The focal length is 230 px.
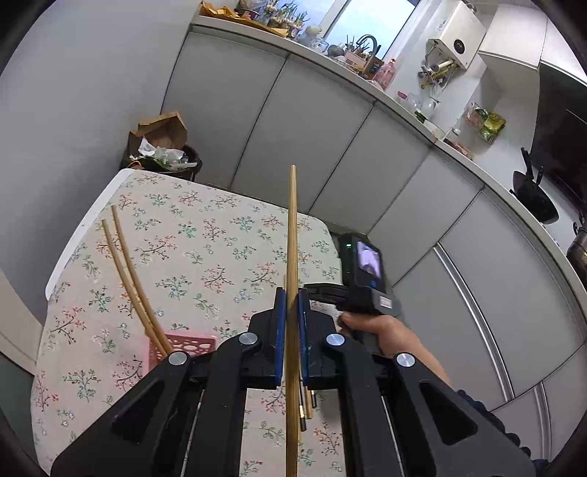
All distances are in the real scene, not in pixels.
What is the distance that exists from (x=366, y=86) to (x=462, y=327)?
0.986 meters

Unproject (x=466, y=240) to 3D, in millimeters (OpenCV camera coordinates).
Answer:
(672, -1, 690)

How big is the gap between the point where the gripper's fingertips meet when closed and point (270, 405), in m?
0.229

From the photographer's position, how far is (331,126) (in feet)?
2.752

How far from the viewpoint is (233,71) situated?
639mm

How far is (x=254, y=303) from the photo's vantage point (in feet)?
1.209

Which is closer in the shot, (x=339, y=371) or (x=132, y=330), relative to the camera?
(x=339, y=371)

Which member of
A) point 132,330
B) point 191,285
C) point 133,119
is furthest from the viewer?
point 133,119

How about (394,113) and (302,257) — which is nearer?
(302,257)

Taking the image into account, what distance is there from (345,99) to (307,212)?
22.97 inches

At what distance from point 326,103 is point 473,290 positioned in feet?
2.970

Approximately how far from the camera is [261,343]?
0.257ft

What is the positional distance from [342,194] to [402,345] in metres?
0.932

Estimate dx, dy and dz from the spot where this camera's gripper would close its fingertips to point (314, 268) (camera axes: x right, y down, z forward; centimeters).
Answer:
(4.8, 2.8, 37.0)

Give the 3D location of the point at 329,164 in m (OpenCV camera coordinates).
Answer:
(0.160, -0.337, 0.961)

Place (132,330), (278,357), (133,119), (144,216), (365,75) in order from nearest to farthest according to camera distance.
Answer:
(278,357) < (132,330) < (144,216) < (133,119) < (365,75)

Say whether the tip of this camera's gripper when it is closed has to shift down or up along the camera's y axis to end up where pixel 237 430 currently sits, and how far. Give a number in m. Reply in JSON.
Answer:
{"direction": "down", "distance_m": 0.016}

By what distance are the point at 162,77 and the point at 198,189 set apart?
51.1 centimetres

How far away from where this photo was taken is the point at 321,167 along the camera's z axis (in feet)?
3.168

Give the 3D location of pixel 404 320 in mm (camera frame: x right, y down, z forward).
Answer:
(495, 358, 884)

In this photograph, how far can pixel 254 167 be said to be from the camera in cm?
93.2

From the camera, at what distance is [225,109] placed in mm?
741

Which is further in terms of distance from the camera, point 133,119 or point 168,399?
point 133,119

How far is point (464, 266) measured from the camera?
678 millimetres

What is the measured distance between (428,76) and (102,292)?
1.894 m

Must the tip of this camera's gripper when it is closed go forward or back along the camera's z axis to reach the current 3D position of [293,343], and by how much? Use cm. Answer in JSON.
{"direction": "back", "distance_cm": 2.3}

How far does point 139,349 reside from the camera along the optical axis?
221 millimetres
